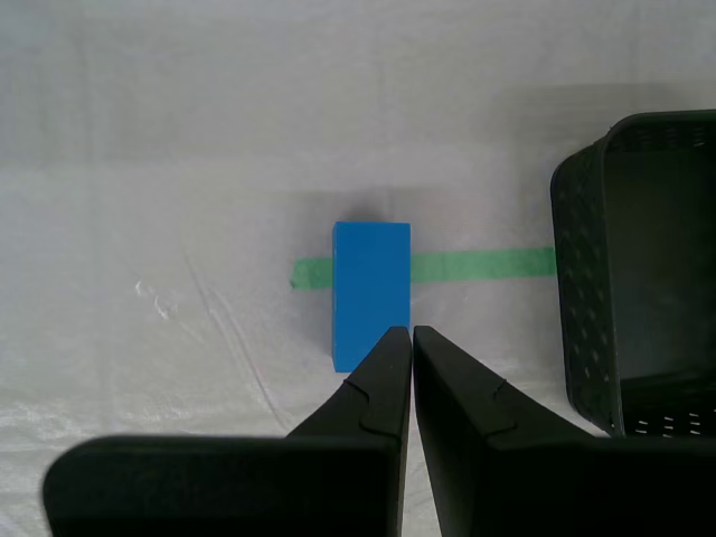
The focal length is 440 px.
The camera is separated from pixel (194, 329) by 258 mm.
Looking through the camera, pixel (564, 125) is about 288 mm away.
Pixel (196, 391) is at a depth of 258 mm.
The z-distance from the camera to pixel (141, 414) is 254 mm.
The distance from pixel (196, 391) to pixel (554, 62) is 307 mm.
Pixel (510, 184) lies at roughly 283 mm from the camera.
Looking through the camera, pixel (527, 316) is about 285 mm away.
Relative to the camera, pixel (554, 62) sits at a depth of 286 mm.
